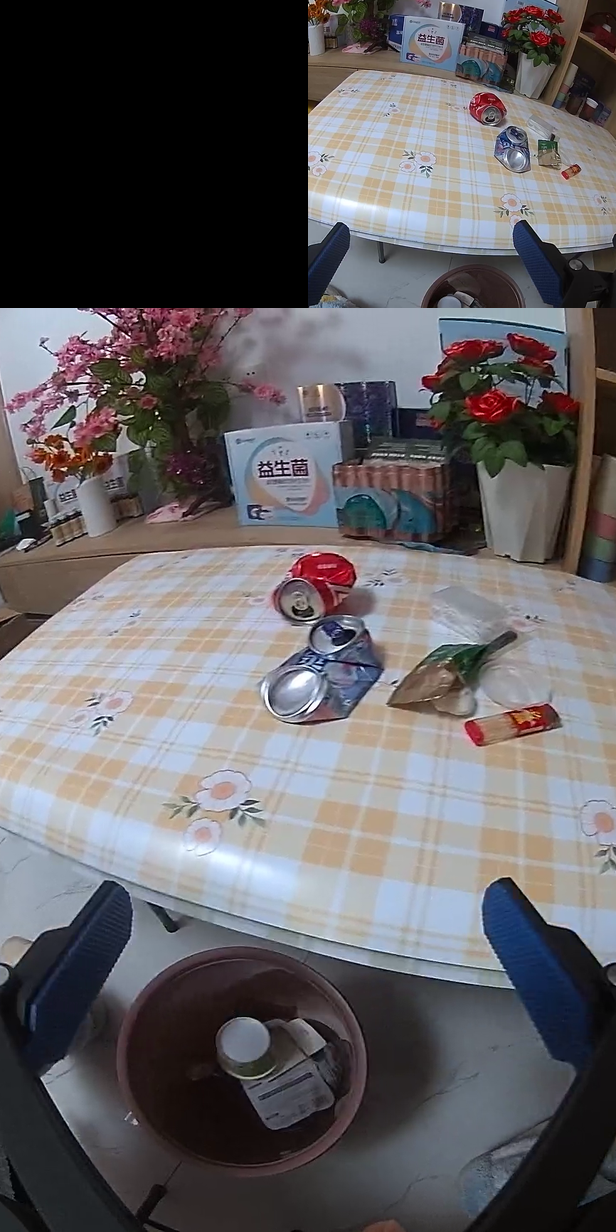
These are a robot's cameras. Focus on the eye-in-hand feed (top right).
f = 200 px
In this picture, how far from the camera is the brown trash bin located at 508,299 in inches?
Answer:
17.3 in
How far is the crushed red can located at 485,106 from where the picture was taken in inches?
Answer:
18.9 in
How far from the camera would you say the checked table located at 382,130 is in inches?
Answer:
15.5 in
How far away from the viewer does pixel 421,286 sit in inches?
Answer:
23.2 in
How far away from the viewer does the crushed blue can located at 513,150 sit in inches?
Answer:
16.1 in
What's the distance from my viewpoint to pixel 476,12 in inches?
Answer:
31.2 in
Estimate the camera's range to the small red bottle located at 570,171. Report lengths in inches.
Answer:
17.8 in
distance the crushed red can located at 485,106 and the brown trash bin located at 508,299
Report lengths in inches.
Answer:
20.3 in
